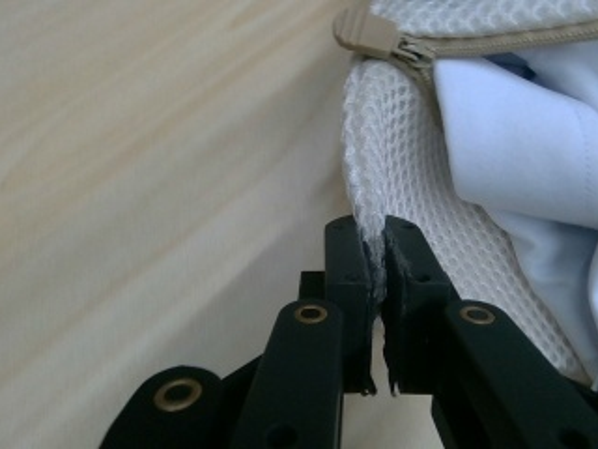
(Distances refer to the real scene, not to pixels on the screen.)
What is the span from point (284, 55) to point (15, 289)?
0.12m

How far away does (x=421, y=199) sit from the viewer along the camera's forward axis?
5.03 inches

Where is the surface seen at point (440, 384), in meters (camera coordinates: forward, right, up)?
(0.071, 0.026, -0.029)

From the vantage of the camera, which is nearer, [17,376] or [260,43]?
[17,376]

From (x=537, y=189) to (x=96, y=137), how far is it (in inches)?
5.76

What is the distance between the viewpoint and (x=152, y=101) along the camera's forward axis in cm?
14.9

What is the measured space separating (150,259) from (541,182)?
0.12 meters

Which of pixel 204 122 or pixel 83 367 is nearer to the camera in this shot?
pixel 83 367

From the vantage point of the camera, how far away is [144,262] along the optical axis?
126 mm

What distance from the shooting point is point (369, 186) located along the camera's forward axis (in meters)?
0.10

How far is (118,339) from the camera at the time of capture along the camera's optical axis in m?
0.12

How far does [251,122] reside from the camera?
14.7 centimetres

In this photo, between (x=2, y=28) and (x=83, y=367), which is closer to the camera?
(x=83, y=367)

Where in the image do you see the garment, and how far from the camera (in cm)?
(535, 141), 10.9 cm

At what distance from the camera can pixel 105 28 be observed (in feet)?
0.53

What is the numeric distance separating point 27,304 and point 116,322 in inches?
1.03

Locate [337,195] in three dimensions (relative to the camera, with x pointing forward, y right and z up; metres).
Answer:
(0.136, 0.013, 0.010)

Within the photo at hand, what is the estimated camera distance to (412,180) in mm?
125
